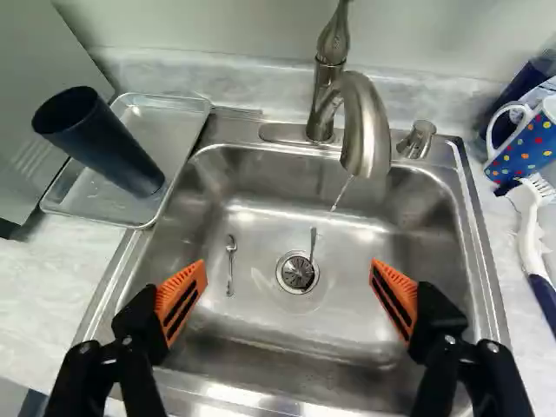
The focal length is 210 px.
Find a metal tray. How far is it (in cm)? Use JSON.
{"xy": [87, 188], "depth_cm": 40.4}
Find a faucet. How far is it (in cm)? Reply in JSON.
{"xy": [365, 130], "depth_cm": 20.1}
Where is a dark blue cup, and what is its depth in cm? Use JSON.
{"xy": [109, 143], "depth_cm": 28.5}
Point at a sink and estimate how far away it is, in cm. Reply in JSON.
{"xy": [347, 322], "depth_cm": 49.1}
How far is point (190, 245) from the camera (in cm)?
48.1
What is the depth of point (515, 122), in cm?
34.7
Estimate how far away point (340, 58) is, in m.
0.298
